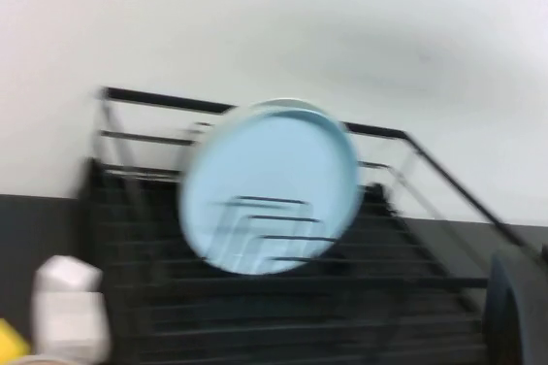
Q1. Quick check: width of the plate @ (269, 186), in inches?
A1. 7.9 in

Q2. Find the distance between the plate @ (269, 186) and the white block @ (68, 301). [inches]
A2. 8.9 in

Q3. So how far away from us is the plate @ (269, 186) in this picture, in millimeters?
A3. 628 mm

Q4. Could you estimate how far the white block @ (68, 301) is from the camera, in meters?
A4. 0.489 m

